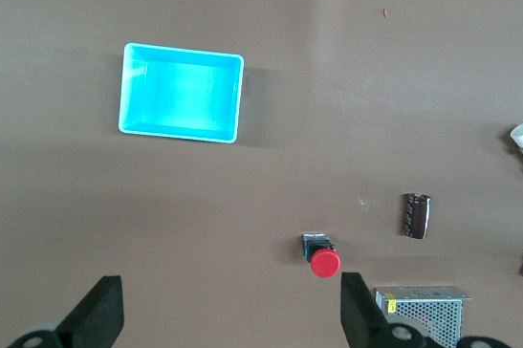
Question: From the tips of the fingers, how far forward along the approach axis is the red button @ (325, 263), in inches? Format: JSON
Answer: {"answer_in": 11.8}

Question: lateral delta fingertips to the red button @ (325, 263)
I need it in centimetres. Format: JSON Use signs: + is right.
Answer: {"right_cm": 9.7}

